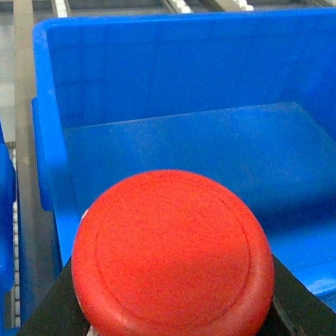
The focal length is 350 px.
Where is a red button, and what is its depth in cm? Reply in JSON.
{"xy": [173, 254], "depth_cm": 6.5}
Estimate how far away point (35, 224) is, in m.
0.366
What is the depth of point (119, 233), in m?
0.068
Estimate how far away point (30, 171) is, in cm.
41.1
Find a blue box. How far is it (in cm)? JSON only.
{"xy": [208, 30], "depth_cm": 42.6}
